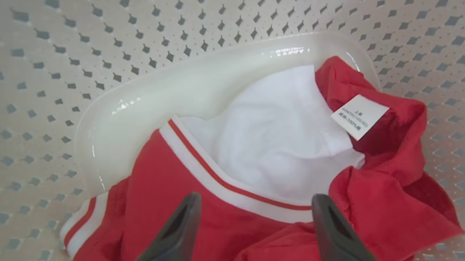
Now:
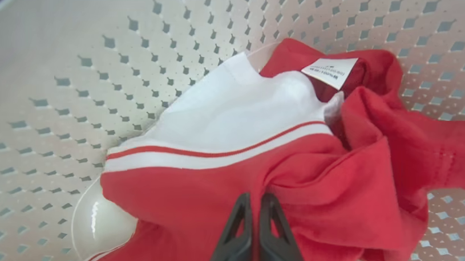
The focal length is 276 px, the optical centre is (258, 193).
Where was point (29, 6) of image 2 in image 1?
out of view
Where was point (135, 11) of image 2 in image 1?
out of view
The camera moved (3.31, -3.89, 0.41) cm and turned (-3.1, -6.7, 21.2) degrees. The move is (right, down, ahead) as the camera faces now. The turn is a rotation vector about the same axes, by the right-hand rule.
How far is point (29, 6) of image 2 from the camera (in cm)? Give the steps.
Same point in image 1: out of view, so can't triangulate
Estimated depth ~ 7.9 cm
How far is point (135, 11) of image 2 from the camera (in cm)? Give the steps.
Same point in image 1: out of view, so can't triangulate
Estimated depth ~ 11.2 cm
